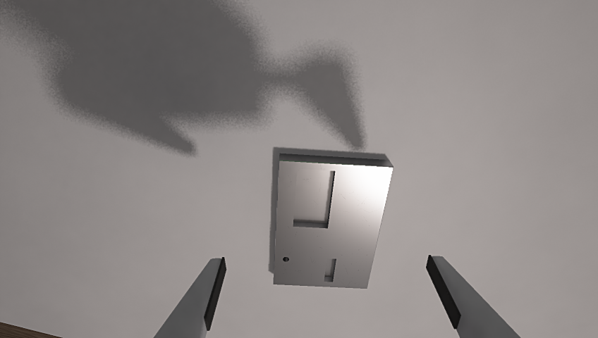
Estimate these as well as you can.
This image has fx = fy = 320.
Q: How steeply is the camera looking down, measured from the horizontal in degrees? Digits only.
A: 64
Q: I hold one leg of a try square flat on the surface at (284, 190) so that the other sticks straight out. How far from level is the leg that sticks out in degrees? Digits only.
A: 90
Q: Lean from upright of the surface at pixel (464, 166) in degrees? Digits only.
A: 90
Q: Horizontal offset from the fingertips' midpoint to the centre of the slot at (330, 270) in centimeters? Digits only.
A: 7
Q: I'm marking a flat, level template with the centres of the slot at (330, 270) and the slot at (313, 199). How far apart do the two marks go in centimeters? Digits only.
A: 6
